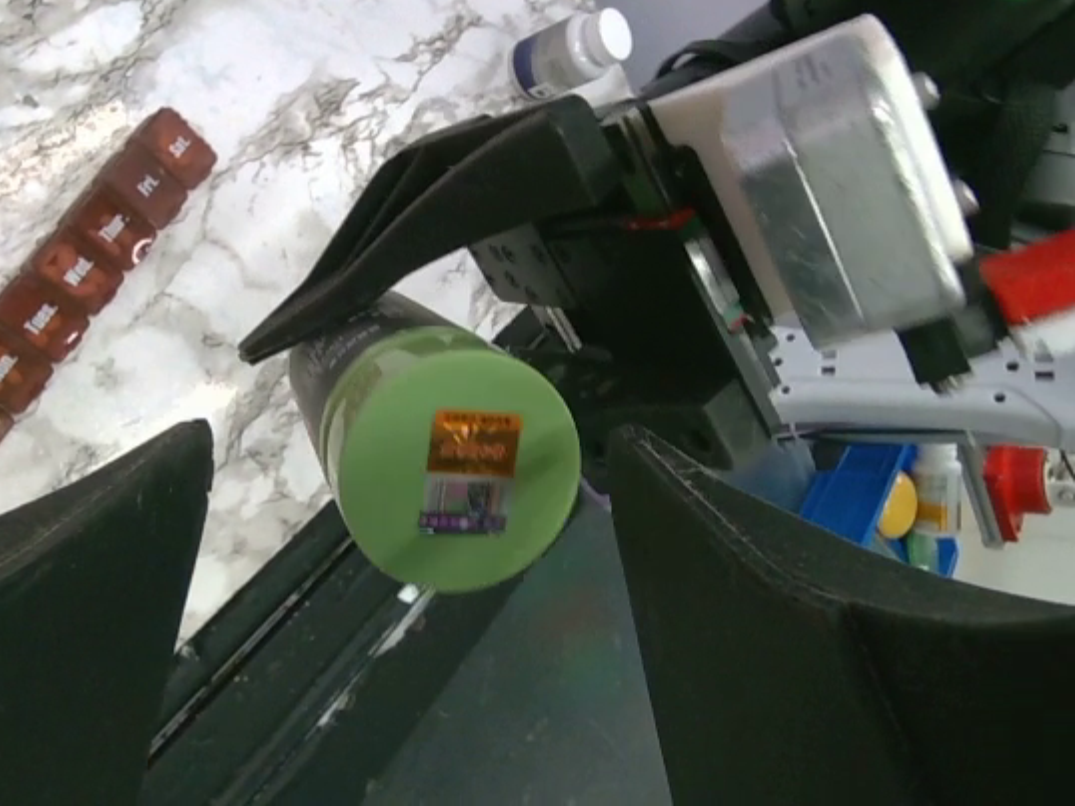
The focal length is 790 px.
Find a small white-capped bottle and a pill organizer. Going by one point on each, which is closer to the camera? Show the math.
Small white-capped bottle: pixel (566, 47), depth ≈ 57.8 cm
Pill organizer: pixel (76, 277), depth ≈ 37.3 cm
Depths: 37.3 < 57.8
Closer to the camera: pill organizer
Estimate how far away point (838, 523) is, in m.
0.824
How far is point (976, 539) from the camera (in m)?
1.265
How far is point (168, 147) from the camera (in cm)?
40.5
